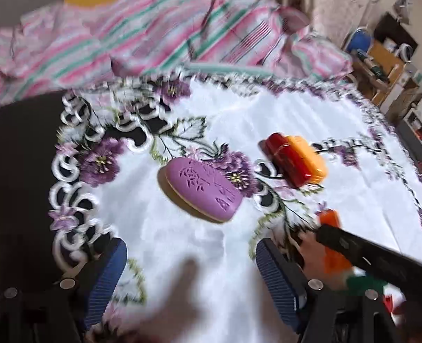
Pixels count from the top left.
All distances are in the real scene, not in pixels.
Q1. Point (33,126) from point (17,171), distance?
A1. Around 7.5 centimetres, point to point.

Q2. How far from the camera would you say point (156,126) is?
A2. 23.8 centimetres.

Q3. Which is closer to the camera if you compare point (33,126) and point (8,203)?
A3. Point (8,203) is closer.

Q4. How far are point (183,94) and point (143,104) from each other?
A4. That's roughly 6.3 centimetres.

Q5. Depth comparison between point (183,94) and point (246,264): which is farther?
A5. Looks like point (183,94).

Q6. Nearer to camera: point (143,104), or point (17,171)?
A6. Looks like point (17,171).

